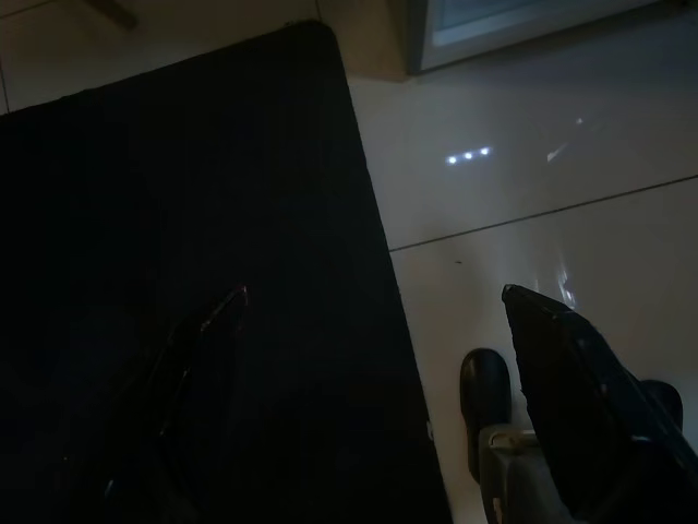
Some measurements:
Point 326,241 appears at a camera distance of 660 millimetres.
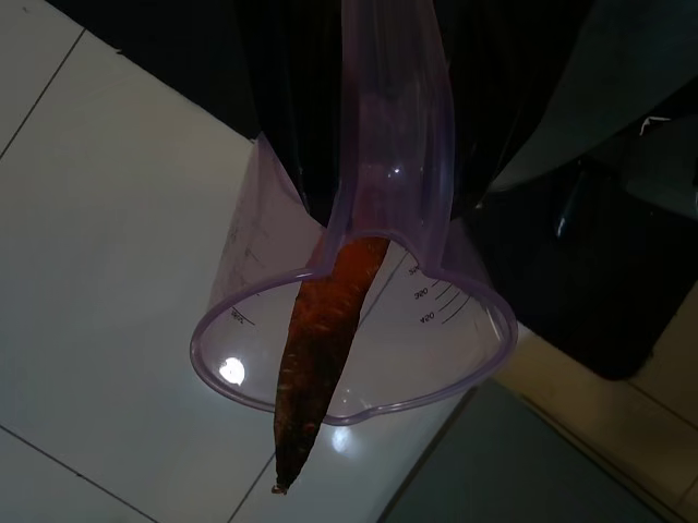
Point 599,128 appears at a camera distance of 133 millimetres.
